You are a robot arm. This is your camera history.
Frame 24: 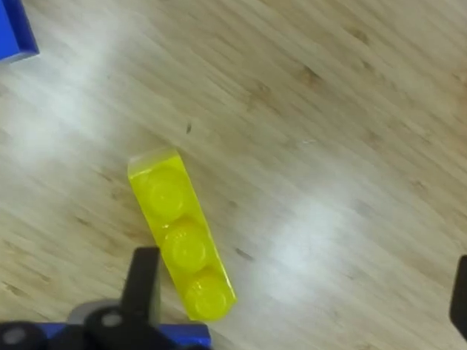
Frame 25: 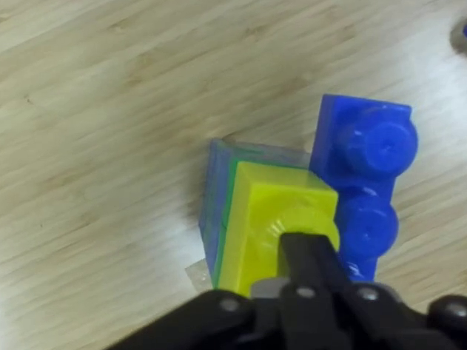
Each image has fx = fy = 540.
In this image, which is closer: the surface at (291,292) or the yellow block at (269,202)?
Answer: surface at (291,292)
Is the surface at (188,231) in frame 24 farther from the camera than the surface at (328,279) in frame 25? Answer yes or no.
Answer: Yes.
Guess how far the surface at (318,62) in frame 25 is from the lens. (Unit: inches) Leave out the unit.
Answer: 14.2
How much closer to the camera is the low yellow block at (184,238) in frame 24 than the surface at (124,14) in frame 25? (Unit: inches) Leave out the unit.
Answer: 2.4
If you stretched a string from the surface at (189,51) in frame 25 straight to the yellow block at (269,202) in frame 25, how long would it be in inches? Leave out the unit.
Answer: 7.4
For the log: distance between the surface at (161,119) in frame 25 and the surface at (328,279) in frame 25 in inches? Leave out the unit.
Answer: 9.4
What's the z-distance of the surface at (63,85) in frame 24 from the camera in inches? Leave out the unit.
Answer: 12.3
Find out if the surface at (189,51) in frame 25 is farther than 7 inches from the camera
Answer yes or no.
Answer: Yes.
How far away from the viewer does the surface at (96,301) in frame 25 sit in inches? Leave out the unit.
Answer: 14.5
